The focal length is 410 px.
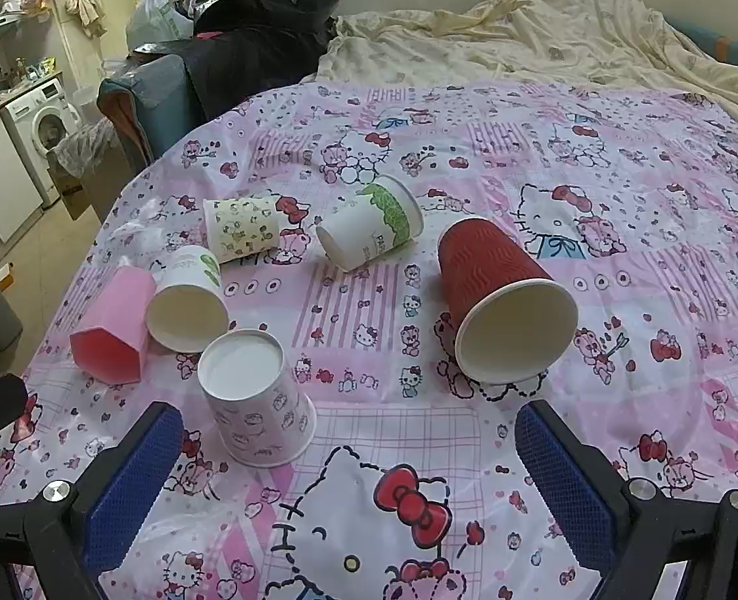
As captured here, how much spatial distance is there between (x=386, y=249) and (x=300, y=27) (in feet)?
3.40

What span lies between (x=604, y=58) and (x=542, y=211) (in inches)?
37.92

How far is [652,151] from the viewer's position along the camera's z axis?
476mm

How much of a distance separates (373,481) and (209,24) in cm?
126.2

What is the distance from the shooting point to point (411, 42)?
1122 millimetres

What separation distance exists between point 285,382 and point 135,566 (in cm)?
15.2

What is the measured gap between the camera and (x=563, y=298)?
0.768 feet

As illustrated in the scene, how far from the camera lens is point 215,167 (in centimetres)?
53.1

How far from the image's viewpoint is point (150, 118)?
0.51 metres

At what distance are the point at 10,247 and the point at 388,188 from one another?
259.0 cm

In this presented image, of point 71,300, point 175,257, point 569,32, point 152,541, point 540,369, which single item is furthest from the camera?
point 569,32

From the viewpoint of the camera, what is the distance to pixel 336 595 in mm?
173

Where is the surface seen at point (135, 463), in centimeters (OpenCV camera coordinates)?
(-5.5, 4.0, 7.9)

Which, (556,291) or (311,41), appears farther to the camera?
(311,41)

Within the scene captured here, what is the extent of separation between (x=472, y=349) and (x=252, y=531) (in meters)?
0.18

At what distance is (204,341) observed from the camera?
323 millimetres

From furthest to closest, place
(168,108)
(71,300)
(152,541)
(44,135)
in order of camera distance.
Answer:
(44,135) → (168,108) → (71,300) → (152,541)

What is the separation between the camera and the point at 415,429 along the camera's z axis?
10.16 inches

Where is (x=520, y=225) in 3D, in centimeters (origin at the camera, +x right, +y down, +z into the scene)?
(16.1, -7.7, 40.2)

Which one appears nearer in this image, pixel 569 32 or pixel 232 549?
pixel 232 549

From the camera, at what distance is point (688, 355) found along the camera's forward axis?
0.810 ft

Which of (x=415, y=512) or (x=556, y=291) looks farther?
(x=556, y=291)

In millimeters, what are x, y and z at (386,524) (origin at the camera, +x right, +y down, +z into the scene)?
(11, 126, 203)
